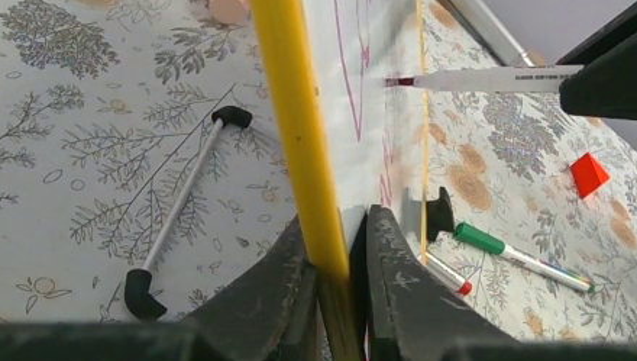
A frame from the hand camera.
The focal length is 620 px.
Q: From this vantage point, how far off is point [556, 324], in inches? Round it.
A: Looking through the camera, point [556, 324] is about 18 inches away.
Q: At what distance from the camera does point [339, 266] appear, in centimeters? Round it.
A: Point [339, 266] lies at roughly 11 centimeters from the camera.
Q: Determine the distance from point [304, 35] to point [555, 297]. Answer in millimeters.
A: The 3D distance between point [304, 35] and point [555, 297] comes to 440 millimeters.
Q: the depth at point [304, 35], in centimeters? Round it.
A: Measured from the camera, point [304, 35] is 8 centimeters away.
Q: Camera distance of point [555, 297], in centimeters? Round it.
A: Point [555, 297] appears at a camera distance of 47 centimeters.
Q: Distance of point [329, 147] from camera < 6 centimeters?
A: No.
